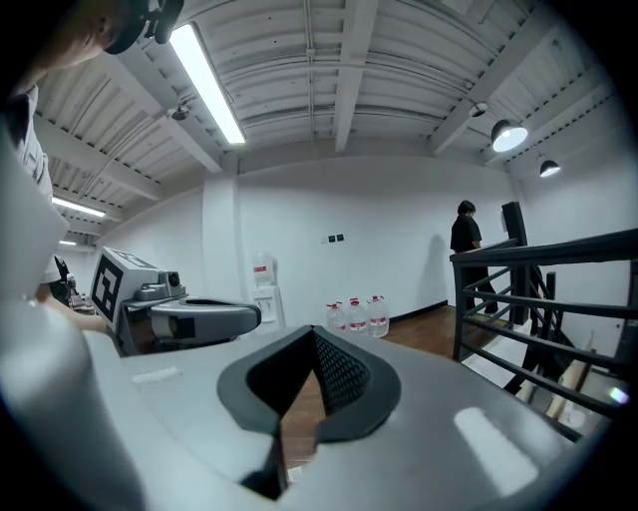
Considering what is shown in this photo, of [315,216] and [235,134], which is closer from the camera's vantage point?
[235,134]

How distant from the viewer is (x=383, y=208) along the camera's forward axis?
2.064 metres

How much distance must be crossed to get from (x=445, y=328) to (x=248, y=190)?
3318 mm

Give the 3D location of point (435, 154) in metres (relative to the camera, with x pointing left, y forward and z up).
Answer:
(-2.221, 2.055, 1.819)

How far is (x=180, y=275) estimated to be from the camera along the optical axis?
196.1cm

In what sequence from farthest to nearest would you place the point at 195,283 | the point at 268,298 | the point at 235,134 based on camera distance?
the point at 195,283, the point at 268,298, the point at 235,134

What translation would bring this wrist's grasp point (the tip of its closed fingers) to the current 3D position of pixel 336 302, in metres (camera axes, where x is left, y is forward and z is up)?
(-0.290, 1.861, -0.638)

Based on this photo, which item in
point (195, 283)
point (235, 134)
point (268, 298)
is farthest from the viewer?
point (195, 283)

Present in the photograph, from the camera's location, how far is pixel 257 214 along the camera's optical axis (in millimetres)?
2075

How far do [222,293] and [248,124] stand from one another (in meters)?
2.277

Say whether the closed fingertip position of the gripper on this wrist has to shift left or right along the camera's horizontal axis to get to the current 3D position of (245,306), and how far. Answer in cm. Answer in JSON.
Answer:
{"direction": "left", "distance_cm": 6.8}

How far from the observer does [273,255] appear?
2.041m

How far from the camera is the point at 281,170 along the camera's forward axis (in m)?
2.090

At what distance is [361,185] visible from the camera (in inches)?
81.91

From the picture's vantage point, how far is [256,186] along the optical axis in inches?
82.22

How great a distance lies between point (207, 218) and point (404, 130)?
11.125 feet

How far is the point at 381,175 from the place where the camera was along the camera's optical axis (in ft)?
6.822

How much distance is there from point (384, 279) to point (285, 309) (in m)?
1.454

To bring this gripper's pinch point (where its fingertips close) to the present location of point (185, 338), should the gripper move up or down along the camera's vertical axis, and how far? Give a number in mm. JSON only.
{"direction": "down", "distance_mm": 30}

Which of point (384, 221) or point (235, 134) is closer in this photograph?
point (235, 134)

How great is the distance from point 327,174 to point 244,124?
135.0 centimetres

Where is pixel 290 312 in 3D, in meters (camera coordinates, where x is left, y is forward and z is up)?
(0.347, 1.984, -0.844)

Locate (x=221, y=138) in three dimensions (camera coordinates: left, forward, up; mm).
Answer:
(1337, 1628, 1625)

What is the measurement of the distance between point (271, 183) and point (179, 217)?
5.660 ft

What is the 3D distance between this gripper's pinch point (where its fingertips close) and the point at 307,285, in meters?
1.956

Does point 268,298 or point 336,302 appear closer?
point 268,298

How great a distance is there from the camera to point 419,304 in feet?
6.498
